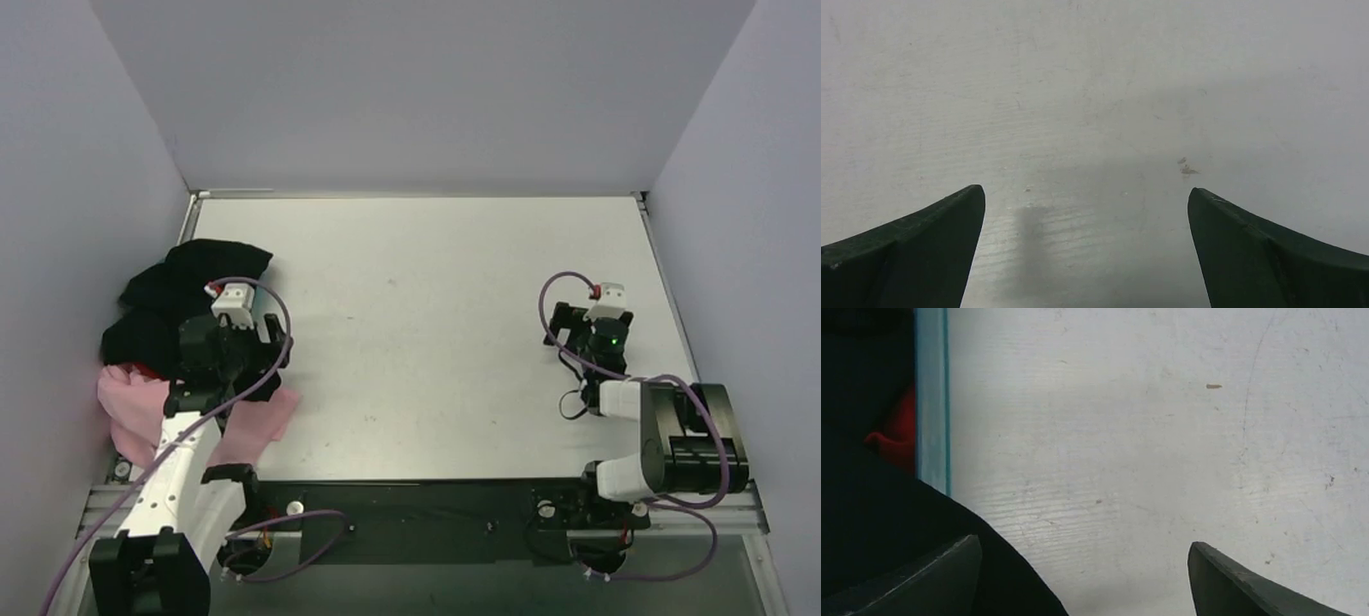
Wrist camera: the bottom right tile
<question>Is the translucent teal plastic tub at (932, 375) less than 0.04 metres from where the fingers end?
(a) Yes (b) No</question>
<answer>b</answer>
